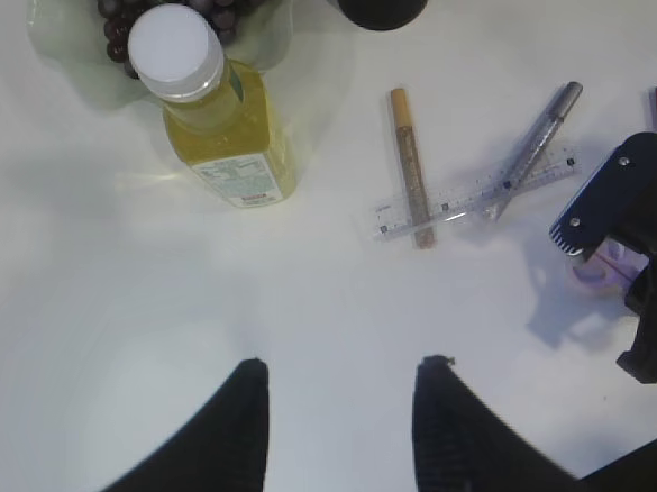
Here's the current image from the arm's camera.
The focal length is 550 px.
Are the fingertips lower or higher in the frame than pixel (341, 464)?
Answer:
Higher
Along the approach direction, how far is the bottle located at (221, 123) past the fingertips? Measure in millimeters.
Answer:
Approx. 196mm
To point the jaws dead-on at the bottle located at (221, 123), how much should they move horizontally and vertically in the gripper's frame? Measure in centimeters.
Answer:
Left by 6.1cm and up by 3.1cm
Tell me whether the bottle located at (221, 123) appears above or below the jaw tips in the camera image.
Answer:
Above
